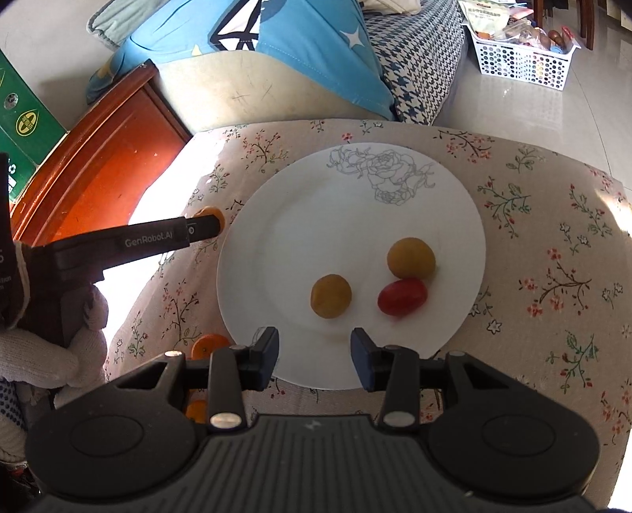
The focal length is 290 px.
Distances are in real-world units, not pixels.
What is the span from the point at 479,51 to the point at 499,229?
98.9 centimetres

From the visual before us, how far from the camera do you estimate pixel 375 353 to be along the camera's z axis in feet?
0.321

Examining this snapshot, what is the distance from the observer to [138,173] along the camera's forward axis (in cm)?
37.2

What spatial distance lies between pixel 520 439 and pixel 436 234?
0.164 metres

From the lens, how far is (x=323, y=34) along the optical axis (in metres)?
0.207

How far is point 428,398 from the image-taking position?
0.496 ft

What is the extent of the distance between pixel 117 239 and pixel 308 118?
0.269 metres

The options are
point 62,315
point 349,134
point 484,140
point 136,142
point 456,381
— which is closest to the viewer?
point 456,381

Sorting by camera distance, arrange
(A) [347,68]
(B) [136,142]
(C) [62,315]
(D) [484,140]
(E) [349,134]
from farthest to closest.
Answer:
(B) [136,142] → (E) [349,134] → (A) [347,68] → (D) [484,140] → (C) [62,315]

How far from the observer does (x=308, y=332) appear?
7.58 inches

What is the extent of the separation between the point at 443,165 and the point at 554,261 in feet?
0.395

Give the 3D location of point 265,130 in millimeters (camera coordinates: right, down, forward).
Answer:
(-56, -164, 330)

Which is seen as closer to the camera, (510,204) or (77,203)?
(510,204)

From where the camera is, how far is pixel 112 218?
35.4 centimetres

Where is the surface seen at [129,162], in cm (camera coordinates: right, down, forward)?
(-26.8, -15.1, 35.3)

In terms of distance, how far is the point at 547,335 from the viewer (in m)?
0.137

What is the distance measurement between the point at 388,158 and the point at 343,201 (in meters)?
0.053

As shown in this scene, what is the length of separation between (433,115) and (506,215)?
29.8cm

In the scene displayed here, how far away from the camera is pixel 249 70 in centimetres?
27.6

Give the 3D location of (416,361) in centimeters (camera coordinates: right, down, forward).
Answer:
(3.3, 3.0, 8.4)

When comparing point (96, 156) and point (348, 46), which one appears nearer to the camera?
point (348, 46)

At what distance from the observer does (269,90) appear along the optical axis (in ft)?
0.970

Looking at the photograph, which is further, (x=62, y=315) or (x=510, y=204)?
(x=510, y=204)
